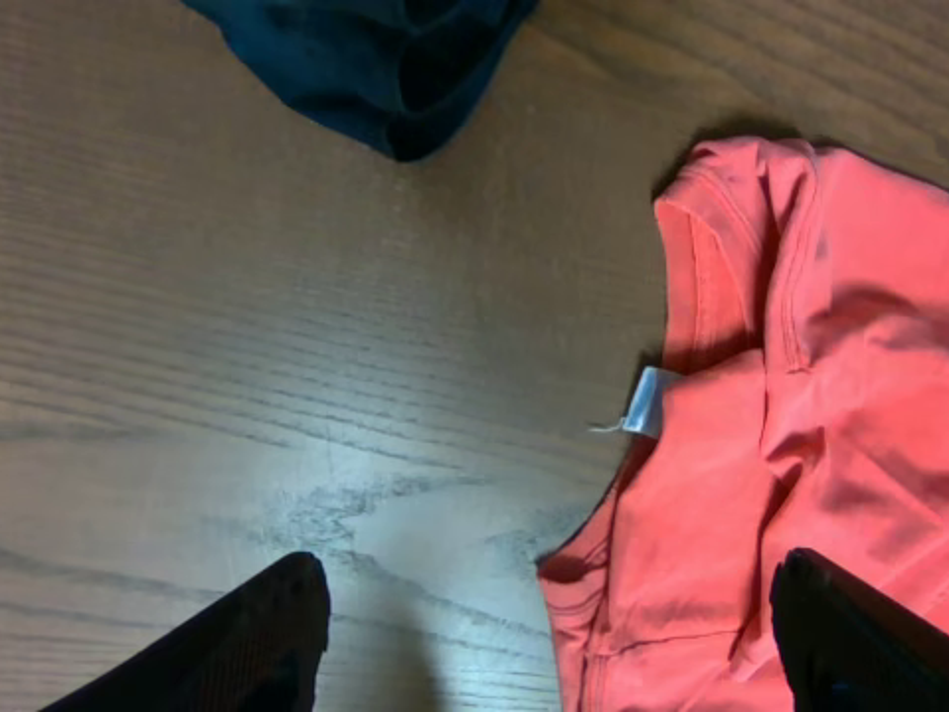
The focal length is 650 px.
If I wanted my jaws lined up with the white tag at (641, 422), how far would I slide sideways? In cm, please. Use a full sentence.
The side-to-side move that centers the gripper on the white tag at (641, 422) is 4.2 centimetres to the right.
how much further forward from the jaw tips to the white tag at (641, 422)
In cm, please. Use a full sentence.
The approach depth from the fingertips to the white tag at (641, 422) is about 18.4 centimetres.
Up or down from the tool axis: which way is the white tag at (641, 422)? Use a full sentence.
In the end effector's frame, the vertical direction toward the white tag at (641, 422) is down.
